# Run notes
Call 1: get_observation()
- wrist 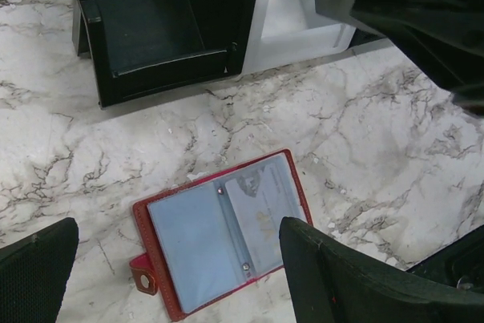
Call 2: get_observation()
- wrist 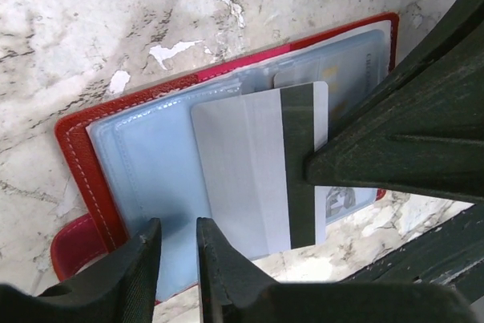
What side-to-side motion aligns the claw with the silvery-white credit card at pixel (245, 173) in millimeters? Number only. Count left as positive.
-29
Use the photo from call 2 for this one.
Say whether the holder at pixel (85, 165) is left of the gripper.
Yes
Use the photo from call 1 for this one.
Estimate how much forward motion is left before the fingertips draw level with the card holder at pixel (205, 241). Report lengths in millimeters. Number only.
67
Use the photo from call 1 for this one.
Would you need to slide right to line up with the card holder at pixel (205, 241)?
Yes
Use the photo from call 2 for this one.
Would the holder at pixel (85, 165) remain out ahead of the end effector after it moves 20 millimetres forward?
No
